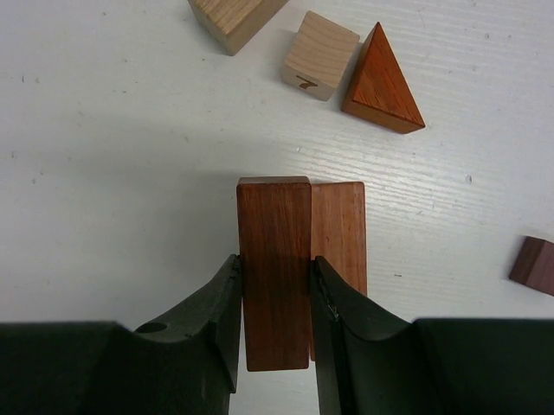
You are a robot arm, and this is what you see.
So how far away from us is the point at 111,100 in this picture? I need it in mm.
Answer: 196 mm
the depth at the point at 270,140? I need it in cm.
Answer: 20.0 cm
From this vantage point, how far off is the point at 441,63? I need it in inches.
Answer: 7.8 in
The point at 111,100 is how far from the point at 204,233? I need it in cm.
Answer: 9.4 cm
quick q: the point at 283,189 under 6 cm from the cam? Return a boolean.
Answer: false
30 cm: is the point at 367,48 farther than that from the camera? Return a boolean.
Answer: false
